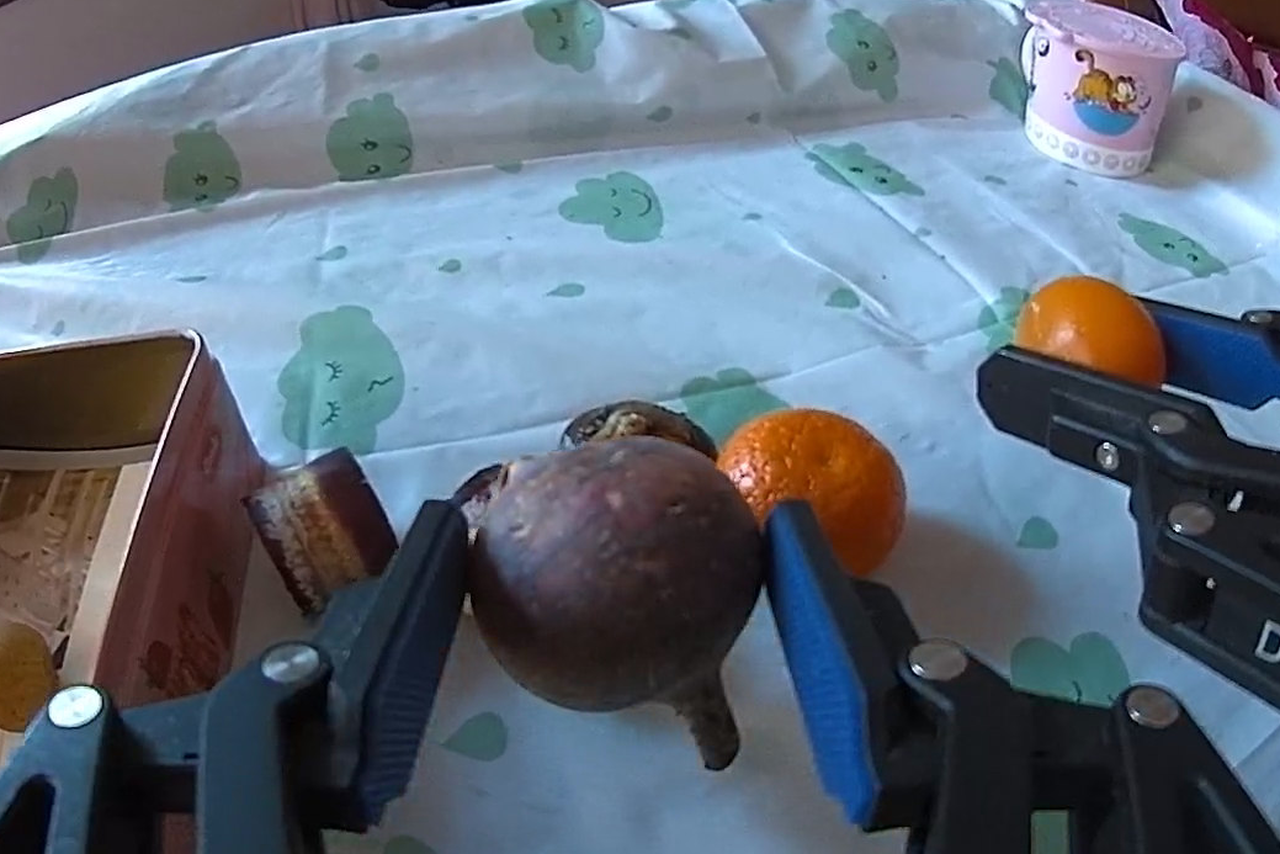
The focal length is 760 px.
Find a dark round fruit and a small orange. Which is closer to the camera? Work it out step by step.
Dark round fruit: pixel (619, 560), depth ≈ 10.1 cm
Small orange: pixel (796, 454), depth ≈ 15.9 cm
Depths: 10.1 < 15.9
Closer to the camera: dark round fruit
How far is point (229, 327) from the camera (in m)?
0.252
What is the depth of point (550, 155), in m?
0.367
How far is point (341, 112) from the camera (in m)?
0.349
